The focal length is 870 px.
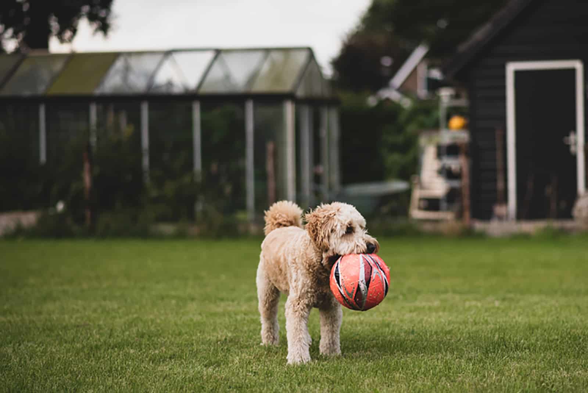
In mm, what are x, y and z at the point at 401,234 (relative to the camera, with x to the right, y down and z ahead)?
(1942, 684, 15789)

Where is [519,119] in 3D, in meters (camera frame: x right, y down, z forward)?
(4.60, -1.57, 17.78)

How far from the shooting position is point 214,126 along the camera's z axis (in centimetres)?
1881

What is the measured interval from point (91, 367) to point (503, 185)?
1313cm

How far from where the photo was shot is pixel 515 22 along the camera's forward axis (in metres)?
17.8

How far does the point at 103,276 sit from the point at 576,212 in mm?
9178

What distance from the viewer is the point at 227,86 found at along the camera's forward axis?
1883 cm

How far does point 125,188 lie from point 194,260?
17.4ft

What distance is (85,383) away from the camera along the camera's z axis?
17.5 feet

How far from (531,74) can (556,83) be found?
519 millimetres

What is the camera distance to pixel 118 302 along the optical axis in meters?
8.89

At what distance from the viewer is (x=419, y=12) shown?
168 ft

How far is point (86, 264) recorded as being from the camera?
40.6 feet

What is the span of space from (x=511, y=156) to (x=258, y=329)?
38.0 ft

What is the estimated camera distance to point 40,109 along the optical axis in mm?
19406

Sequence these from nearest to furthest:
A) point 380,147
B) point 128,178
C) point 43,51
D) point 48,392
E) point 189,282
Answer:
point 48,392 < point 189,282 < point 128,178 < point 43,51 < point 380,147

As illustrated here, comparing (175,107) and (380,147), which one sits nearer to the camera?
(175,107)

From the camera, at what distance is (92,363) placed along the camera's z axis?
5.94 meters

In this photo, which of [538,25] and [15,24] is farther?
[15,24]

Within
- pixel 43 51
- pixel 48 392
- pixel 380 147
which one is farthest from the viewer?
pixel 380 147

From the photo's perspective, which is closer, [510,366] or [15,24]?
[510,366]

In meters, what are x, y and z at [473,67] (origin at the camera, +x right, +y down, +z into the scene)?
(3.71, -2.68, 18.08)

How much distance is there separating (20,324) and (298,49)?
1273 centimetres
